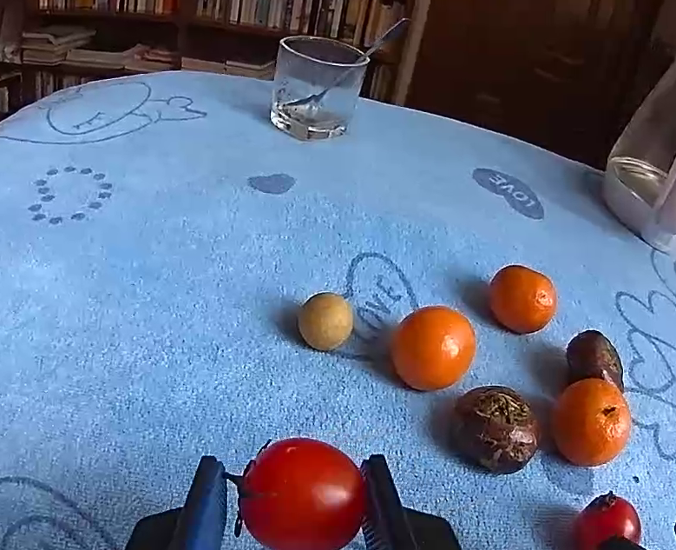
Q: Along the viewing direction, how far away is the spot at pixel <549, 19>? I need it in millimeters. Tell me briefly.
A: Looks like 1739 millimetres.
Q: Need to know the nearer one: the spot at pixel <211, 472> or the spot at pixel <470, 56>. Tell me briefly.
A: Going with the spot at pixel <211, 472>.
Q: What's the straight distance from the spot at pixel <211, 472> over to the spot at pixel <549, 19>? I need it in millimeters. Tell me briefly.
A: That's roughly 2095 millimetres.
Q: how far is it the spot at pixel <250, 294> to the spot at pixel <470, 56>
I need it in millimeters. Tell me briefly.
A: Best guess: 1917 millimetres.
